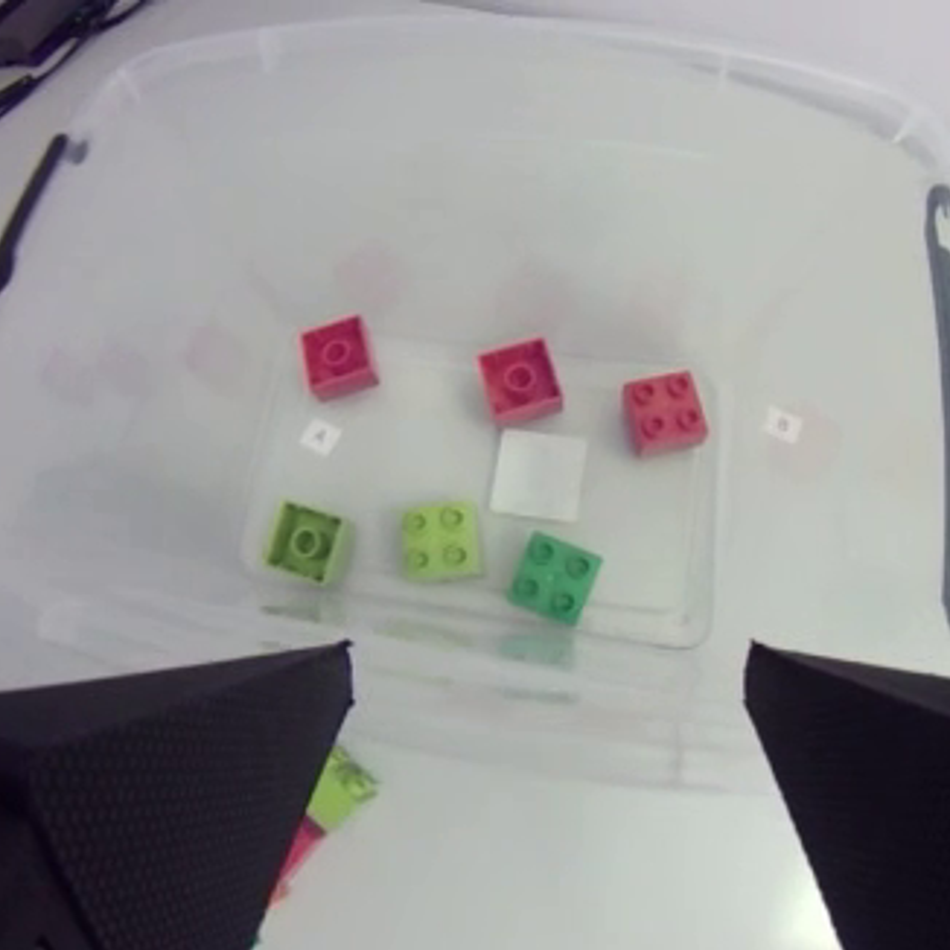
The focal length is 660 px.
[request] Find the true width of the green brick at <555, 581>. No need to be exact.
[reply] About 31 millimetres.
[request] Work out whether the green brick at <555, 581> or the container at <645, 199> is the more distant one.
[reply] The green brick.
